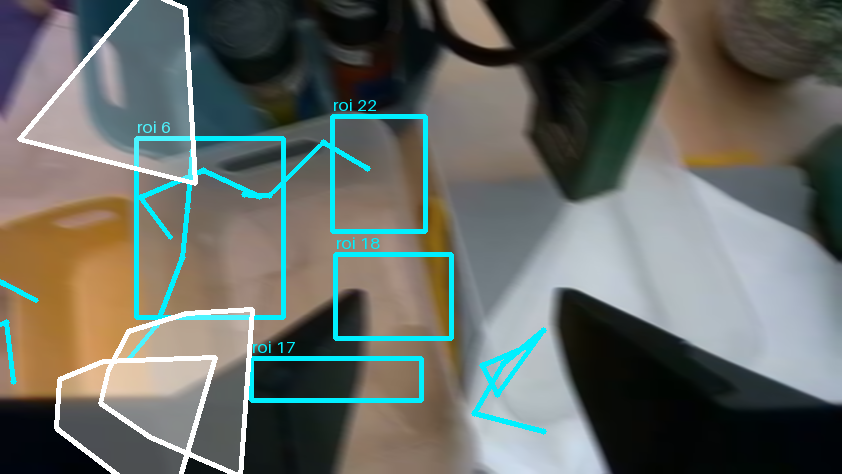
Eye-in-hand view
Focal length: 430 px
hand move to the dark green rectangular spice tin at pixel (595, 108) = right by 0.065 metres / up by 0.043 metres / forward by 0.096 metres
